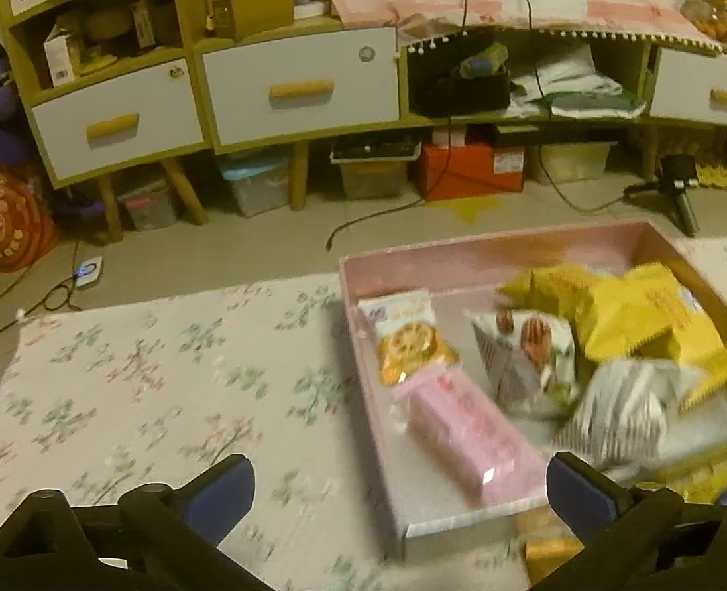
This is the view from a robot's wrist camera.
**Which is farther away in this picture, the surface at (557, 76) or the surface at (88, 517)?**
The surface at (557, 76)

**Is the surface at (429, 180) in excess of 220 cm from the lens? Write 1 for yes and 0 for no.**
0

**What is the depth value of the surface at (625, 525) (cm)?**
~7.3 cm

